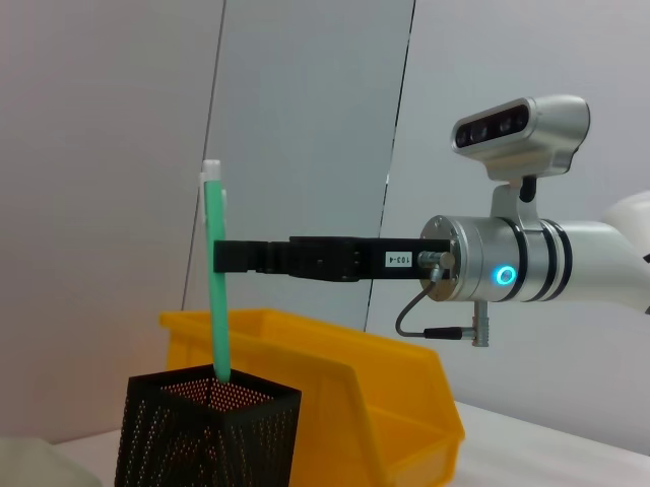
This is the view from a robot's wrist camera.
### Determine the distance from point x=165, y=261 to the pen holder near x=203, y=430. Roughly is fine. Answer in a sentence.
It's about 0.30 metres.

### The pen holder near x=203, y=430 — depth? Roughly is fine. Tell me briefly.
Maybe 0.31 metres.

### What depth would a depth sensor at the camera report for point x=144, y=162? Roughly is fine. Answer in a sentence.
I'd estimate 0.55 metres.

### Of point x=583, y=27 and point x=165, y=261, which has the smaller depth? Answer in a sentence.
Point x=165, y=261 is closer to the camera.

